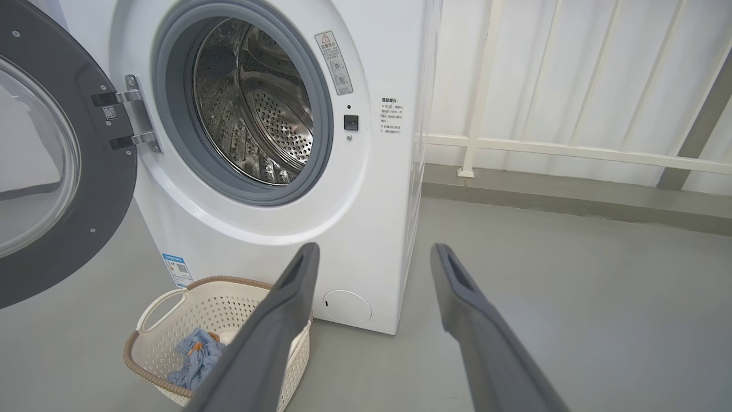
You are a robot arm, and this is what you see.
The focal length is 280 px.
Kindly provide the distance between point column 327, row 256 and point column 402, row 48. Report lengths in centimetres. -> 35.0
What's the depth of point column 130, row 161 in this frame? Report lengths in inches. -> 18.8
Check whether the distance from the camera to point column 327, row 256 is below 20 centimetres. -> No
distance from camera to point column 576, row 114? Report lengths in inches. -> 41.8
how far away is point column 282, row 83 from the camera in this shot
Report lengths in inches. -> 27.8
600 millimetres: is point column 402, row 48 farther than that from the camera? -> No
